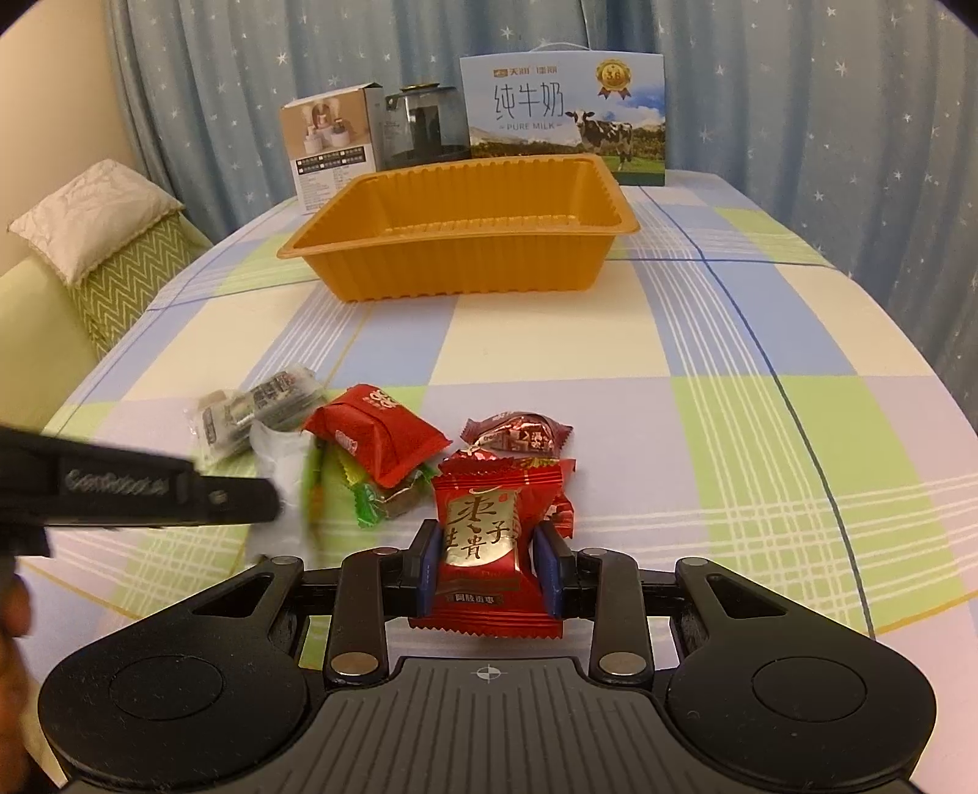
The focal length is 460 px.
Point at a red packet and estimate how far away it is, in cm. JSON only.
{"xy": [365, 420], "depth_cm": 20.4}
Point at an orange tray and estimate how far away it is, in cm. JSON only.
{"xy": [500, 240], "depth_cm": 30.5}
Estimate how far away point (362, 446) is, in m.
0.205
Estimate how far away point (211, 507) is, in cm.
11.5
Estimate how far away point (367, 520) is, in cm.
20.2
